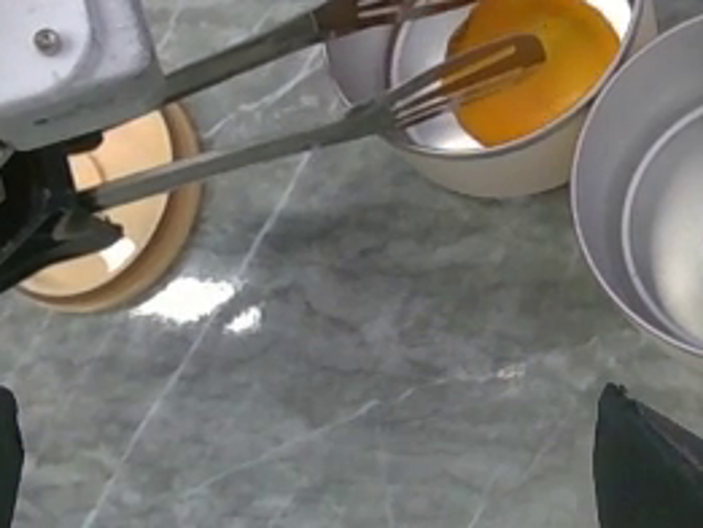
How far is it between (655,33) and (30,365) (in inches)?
12.07

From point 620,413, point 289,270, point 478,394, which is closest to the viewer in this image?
point 620,413

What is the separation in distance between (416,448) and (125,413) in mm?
135

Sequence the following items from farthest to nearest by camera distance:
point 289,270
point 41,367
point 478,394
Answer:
point 41,367, point 289,270, point 478,394

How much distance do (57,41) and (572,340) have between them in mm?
235

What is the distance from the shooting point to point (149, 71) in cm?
23.8

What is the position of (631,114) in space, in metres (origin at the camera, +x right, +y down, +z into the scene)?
(0.096, -0.051, 0.364)

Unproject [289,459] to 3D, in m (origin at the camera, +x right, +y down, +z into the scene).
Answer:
(-0.025, 0.079, 0.429)

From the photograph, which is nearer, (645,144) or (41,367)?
(645,144)

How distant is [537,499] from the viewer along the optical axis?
1.276ft

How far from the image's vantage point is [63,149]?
280mm

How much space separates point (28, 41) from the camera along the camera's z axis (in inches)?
9.07

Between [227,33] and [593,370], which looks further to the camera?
[227,33]

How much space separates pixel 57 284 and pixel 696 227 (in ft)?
0.898

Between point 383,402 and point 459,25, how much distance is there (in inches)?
6.09

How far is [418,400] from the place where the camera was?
0.414 metres

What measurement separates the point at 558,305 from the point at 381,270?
0.074m

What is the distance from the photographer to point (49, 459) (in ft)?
1.550

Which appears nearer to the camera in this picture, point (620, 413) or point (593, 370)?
point (620, 413)

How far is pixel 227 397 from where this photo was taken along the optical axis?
446mm

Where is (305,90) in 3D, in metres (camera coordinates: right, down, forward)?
(-0.020, -0.075, 0.464)

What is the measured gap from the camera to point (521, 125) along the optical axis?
394 millimetres

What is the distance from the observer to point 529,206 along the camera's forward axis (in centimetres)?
41.5
